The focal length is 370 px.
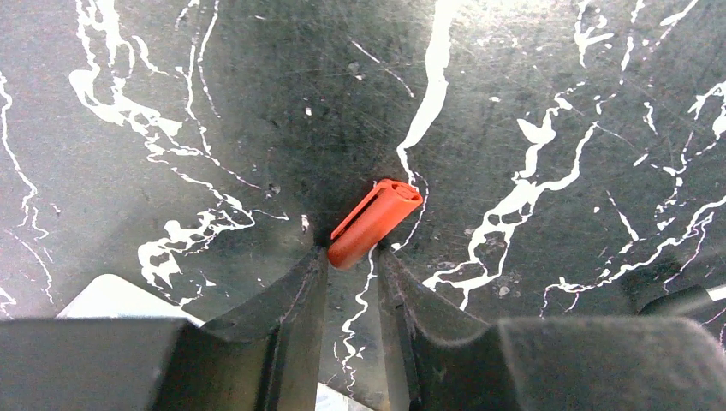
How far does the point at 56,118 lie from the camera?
4.45 inches

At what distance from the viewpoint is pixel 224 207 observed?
0.134 meters

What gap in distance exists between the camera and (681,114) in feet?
0.365

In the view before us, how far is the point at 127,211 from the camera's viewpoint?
0.445 ft

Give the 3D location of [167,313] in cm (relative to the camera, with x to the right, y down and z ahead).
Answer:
(-8.5, 4.7, 16.6)

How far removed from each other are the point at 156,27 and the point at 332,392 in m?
0.202

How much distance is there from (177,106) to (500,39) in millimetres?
94

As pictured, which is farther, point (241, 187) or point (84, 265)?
point (84, 265)

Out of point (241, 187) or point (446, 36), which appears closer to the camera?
point (446, 36)

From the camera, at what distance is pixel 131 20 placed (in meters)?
0.096

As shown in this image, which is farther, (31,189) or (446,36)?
(31,189)

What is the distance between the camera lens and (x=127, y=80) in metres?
0.106

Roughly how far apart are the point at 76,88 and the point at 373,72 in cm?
8.7

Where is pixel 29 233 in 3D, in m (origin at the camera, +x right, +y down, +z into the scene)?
(-0.128, 0.009, 0.143)

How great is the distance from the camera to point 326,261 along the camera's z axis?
0.462 ft

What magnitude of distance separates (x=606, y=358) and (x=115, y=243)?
0.537 ft

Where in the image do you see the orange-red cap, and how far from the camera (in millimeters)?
(375, 221), 128 millimeters

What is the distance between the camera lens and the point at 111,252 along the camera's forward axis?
14.9 centimetres
